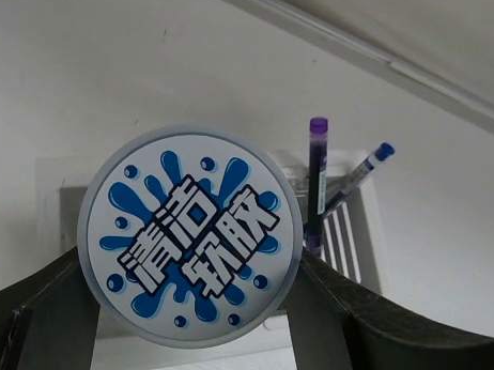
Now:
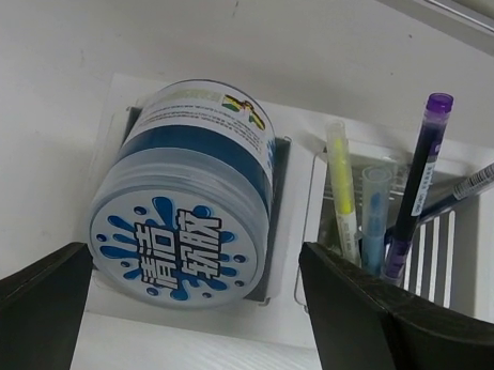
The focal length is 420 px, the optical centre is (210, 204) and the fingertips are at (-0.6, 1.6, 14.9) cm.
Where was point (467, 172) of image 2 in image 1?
[347, 172]
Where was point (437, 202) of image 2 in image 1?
[331, 199]
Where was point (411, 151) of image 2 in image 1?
[306, 165]
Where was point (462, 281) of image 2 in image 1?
[366, 264]
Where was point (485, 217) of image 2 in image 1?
[369, 205]
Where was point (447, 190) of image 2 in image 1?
[336, 188]
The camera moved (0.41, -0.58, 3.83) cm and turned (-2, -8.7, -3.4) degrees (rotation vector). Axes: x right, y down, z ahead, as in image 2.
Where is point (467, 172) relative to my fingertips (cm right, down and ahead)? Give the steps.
In image 1: (347, 172)
Lens distortion: too large to triangulate
Depth ≈ 19.7 cm
Right of the camera = (x - centre x) * depth / focal length = (467 - 210) * 19.7 / 420 = 12.1 cm
Down from the camera = (y - centre y) * depth / focal length = (172 - 204) * 19.7 / 420 = -1.5 cm
From the fingertips = (right, down, depth) - fingertips = (12.1, -1.5, 19.7) - (-0.6, 1.6, 14.9) = (12.7, -3.1, 4.8) cm
Between the fingers? no
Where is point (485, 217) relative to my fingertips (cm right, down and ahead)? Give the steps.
In image 1: (369, 205)
Lens distortion: small
Without the rotation = (369, 205) rotated by (2, 8.7, 3.4) degrees = (447, 202)
Disparity in x = 447 - 485 = -38 px
Pixels from centre = 447 - 210 = 237 px
Depth = (focal length * move right - pixels from centre * move ahead) / disparity = (420 * 0.41 - 237 * 3.83) / (-38) = (172.2 - 907.71) / (-38) = -735.51 / (-38) = 19.4 cm
Right of the camera ≈ 12.9 cm
Down from the camera ≈ 0.6 cm
From the fingertips = (right, down, depth) - fingertips = (12.9, 0.6, 19.4) - (-0.6, 1.6, 14.9) = (13.5, -1.0, 4.5) cm
Between the fingers? no
